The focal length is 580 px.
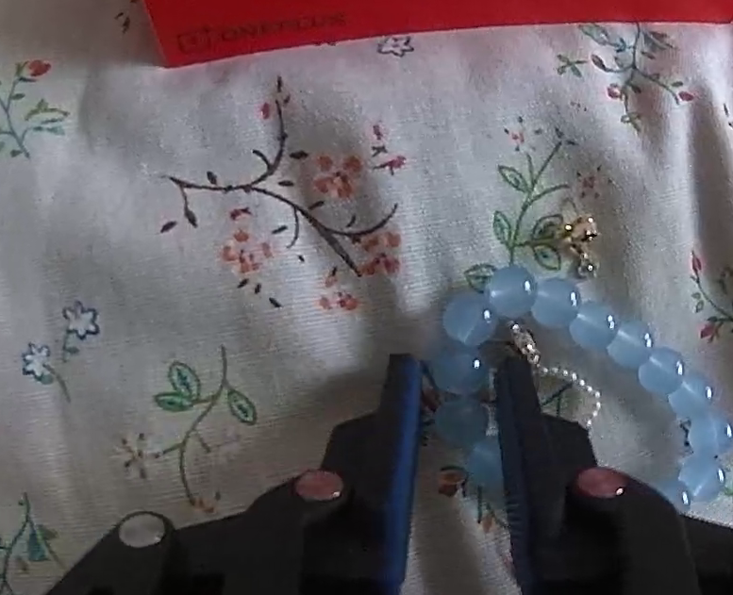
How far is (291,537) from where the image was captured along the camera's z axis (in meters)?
0.072

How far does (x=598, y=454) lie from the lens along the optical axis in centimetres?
12.2

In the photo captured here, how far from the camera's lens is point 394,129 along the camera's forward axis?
131mm

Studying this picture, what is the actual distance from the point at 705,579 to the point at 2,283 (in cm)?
14.5

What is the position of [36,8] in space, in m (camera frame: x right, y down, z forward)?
(-0.095, -0.075, 0.127)

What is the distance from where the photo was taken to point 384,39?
0.443 ft

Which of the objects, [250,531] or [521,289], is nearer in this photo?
[250,531]

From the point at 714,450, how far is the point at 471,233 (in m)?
0.082

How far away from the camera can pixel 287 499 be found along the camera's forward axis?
79 mm

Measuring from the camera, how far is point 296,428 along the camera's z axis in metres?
0.119

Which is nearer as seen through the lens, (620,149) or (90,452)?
(90,452)

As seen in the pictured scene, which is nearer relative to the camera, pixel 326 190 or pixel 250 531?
pixel 250 531

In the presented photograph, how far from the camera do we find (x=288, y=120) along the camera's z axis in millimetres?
130

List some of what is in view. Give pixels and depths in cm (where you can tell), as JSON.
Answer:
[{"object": "small gold charm", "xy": [579, 236], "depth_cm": 13.1}, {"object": "blue bead bracelet", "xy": [613, 339]}]

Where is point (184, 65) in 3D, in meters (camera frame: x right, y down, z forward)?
(-0.047, -0.056, 0.131)

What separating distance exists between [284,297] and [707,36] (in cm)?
14.8

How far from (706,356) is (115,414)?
0.140 m

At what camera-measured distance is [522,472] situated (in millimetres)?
85
